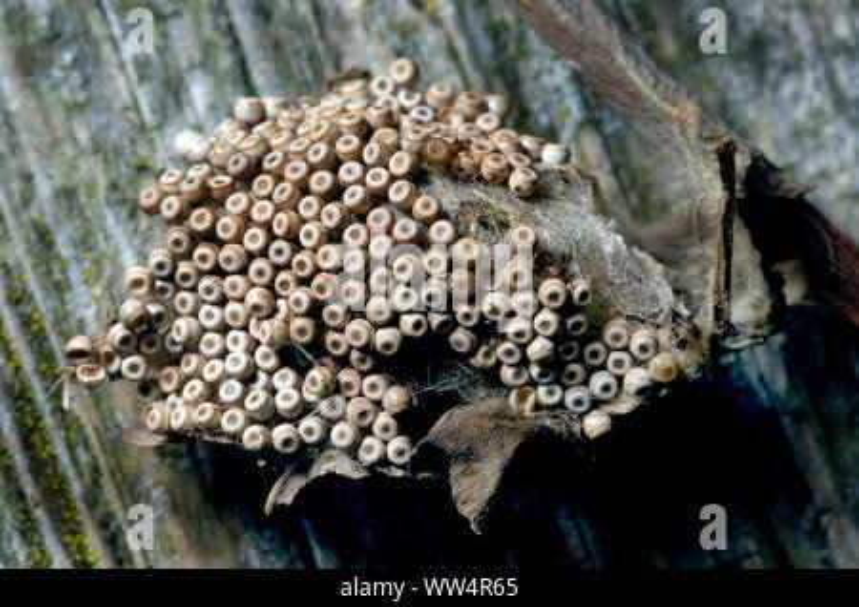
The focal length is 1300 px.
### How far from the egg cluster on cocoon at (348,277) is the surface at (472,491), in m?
Close to 0.007 metres.

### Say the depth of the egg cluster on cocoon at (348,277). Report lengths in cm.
Its depth is about 4.0 centimetres.

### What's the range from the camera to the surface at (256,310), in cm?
It's about 4.0 centimetres away.

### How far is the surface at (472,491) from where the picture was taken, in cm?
Looks like 3.9 centimetres.

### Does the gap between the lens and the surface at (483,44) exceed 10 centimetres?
no

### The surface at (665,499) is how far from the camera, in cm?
Estimated at 4.7 centimetres.

